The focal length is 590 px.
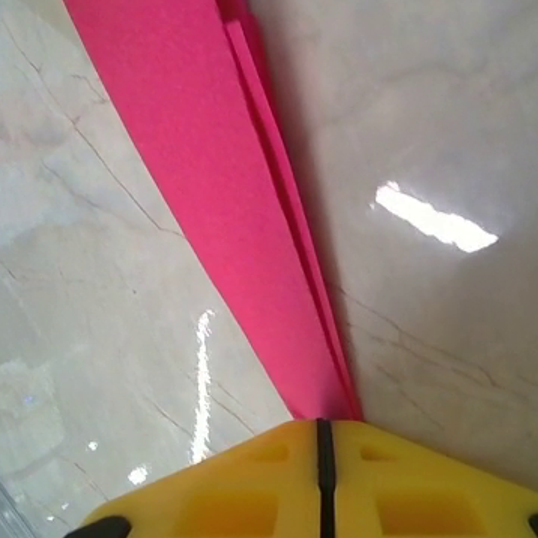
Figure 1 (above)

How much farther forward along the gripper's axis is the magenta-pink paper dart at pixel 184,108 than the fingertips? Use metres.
0.019 m
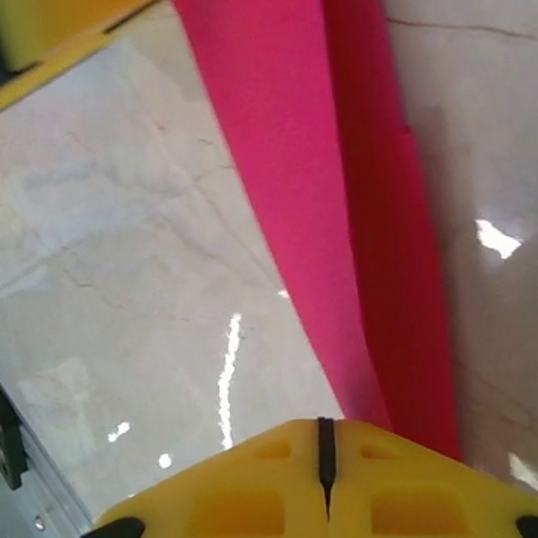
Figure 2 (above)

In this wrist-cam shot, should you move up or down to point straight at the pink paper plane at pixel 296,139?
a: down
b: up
b: up
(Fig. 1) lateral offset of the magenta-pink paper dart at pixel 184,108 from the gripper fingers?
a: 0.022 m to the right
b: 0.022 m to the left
b: 0.022 m to the left
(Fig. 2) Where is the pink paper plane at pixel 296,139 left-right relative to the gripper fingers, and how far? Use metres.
0.005 m to the left
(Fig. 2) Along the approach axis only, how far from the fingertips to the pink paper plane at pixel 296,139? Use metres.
0.024 m
